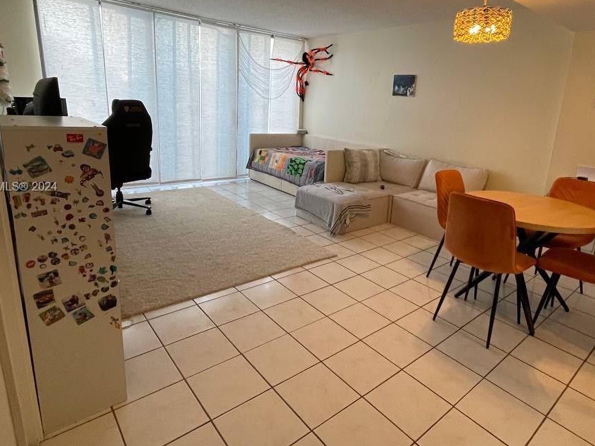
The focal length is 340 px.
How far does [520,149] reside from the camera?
348 centimetres

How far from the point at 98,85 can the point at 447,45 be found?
454cm

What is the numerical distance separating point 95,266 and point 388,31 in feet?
15.6

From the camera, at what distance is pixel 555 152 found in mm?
3193

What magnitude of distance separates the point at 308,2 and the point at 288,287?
3.18 meters

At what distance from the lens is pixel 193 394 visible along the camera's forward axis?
184cm

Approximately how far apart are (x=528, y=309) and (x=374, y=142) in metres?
3.57

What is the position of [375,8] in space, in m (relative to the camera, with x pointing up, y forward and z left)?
(2.50, 3.67, -0.92)

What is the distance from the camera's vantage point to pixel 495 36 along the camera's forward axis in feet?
6.66

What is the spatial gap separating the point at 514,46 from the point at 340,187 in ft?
8.16

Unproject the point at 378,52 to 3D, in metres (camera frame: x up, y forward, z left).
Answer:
(2.59, 4.81, -1.25)

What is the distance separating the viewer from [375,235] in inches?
153

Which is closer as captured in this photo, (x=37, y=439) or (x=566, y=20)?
(x=37, y=439)

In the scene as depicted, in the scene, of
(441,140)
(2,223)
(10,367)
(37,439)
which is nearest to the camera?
(10,367)

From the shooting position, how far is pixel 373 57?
4.92 m

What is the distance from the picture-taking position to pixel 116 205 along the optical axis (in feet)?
14.4

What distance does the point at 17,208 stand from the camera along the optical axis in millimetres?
1395

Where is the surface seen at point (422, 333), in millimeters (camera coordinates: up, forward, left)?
(-704, 2237, -829)

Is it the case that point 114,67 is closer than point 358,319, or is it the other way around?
point 358,319

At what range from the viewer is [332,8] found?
3.84 m

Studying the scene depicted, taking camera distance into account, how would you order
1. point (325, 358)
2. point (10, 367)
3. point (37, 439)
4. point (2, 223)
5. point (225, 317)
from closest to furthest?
1. point (10, 367)
2. point (2, 223)
3. point (37, 439)
4. point (325, 358)
5. point (225, 317)

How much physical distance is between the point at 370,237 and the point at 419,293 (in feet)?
3.91

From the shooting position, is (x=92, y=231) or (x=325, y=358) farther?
(x=325, y=358)
